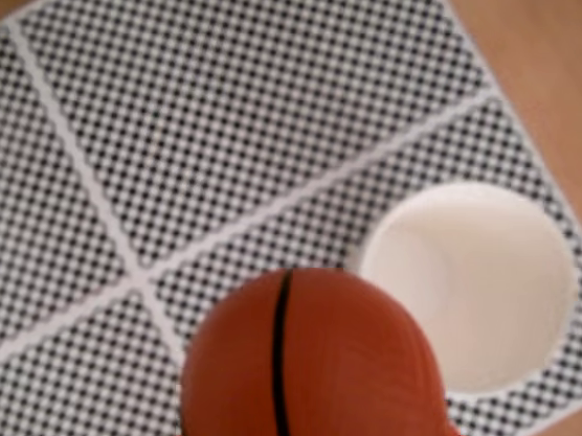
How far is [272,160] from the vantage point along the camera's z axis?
247mm

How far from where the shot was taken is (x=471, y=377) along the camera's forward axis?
0.534ft

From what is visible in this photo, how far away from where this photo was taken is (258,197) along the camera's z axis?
246mm

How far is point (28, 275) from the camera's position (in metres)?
0.240

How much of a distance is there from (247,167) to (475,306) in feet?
0.526

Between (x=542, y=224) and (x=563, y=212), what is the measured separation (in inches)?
4.82

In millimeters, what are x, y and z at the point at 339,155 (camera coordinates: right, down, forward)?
(33, -42, 247)

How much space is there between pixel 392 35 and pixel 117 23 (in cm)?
18.8

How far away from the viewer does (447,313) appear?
0.718ft

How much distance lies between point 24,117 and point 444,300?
30.1 centimetres

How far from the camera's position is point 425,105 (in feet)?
0.819

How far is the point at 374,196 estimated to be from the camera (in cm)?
24.5

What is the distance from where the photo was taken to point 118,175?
244 millimetres

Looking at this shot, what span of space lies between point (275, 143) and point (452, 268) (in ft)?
0.450

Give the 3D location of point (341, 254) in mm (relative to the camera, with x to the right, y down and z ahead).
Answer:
(34, 24, 244)

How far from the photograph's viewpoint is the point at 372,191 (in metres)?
0.246

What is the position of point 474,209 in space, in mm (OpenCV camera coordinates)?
(84, -4, 172)

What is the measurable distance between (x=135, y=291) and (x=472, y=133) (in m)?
0.248
